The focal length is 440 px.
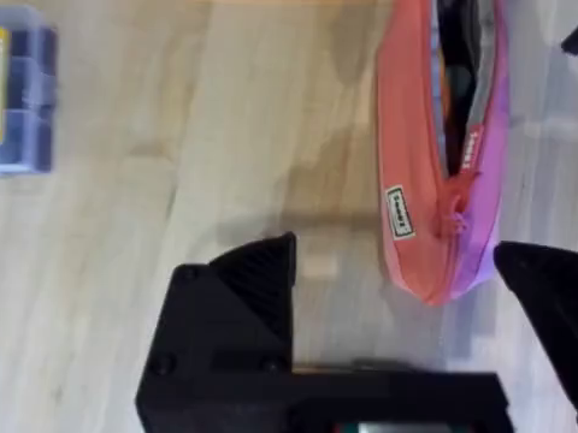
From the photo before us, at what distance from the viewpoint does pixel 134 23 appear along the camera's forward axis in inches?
15.08

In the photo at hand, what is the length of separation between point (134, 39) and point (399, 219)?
27.3 cm

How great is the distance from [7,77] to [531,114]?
0.414 metres

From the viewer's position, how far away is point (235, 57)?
0.373 m

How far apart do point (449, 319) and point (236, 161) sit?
20.9cm

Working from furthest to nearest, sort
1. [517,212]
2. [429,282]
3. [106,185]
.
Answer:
1. [106,185]
2. [517,212]
3. [429,282]

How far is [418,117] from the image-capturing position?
26.8 cm

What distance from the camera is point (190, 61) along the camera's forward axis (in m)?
0.375

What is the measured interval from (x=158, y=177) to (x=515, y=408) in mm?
329

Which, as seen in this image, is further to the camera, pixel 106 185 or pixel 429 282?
pixel 106 185

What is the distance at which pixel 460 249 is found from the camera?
0.841 feet

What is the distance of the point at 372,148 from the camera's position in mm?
354

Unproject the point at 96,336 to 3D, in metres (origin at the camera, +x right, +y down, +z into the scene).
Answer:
(-0.153, 0.096, 0.353)

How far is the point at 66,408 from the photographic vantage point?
34.8cm

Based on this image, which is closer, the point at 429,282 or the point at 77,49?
the point at 429,282

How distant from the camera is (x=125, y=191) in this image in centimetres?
36.6

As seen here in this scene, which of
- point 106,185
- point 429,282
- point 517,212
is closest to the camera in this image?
point 429,282

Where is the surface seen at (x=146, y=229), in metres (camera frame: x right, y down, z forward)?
(-0.116, 0.010, 0.361)

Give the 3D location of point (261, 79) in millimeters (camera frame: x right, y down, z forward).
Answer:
(-22, -114, 369)

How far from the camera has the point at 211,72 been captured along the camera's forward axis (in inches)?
14.67

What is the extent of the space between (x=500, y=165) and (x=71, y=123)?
1.104 ft

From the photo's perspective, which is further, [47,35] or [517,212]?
[47,35]

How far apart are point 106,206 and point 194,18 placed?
0.578ft
